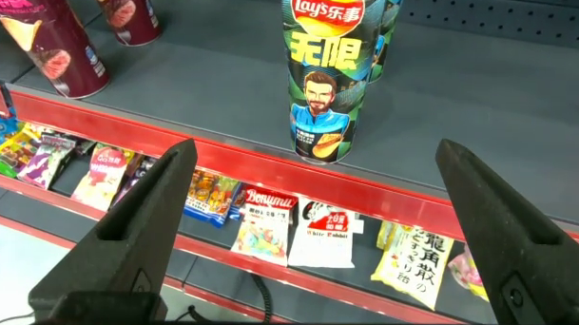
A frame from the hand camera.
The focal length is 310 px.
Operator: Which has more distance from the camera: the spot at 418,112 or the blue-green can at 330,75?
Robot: the spot at 418,112
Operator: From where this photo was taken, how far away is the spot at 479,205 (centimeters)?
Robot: 10 cm
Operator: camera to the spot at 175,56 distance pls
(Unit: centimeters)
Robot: 44 cm
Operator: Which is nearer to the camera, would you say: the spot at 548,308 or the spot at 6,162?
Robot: the spot at 548,308
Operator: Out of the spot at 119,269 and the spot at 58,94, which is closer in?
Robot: the spot at 119,269
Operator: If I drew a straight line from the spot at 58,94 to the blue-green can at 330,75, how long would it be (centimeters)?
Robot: 36 cm
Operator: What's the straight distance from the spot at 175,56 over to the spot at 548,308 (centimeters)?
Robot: 46 cm
